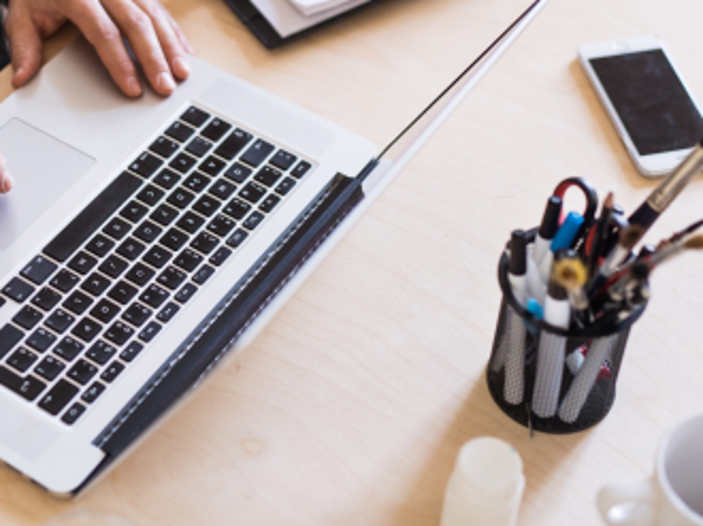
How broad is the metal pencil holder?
Approx. 0.083 m

